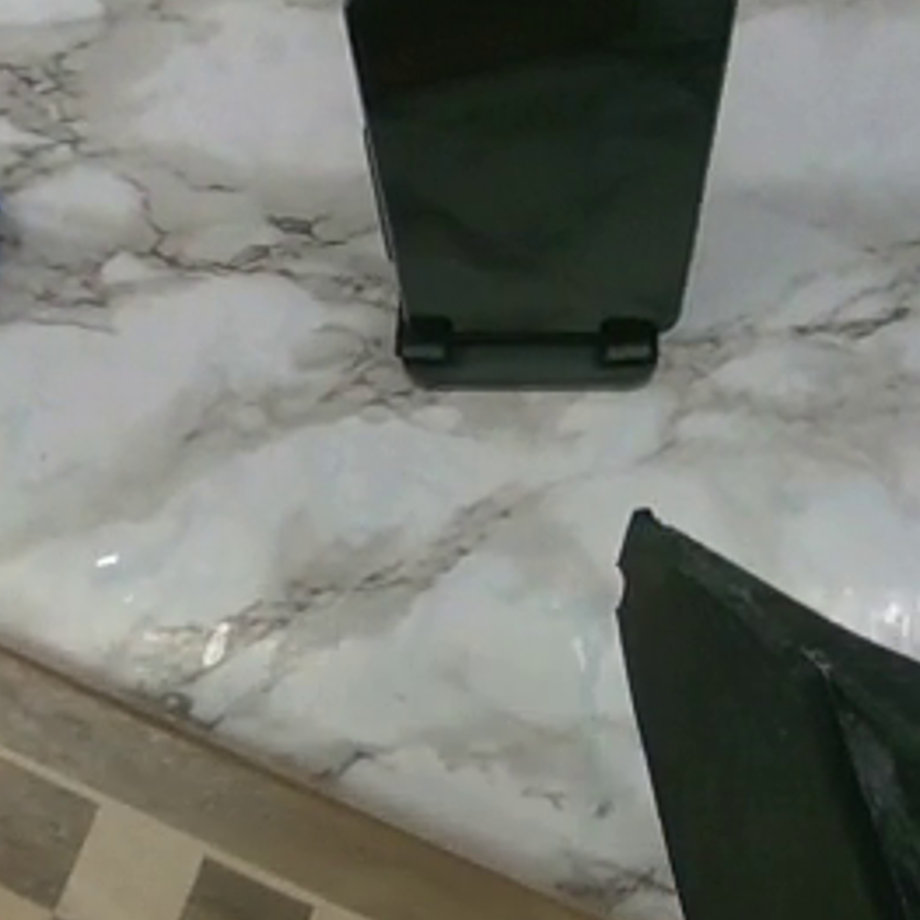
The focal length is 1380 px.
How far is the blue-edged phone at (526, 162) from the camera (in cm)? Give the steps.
Real size ≈ 7.1 cm
Endpoints: (373, 171), (708, 152)
Size in the image = √((708 − 373)² + (171 − 152)²) = 336 px
Depth = focal length × real size / size in the image = 1380 × 7.1 / 336 = 29.2 cm
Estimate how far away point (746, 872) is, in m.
0.108
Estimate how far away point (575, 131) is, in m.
0.285
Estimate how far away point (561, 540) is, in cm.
37.4
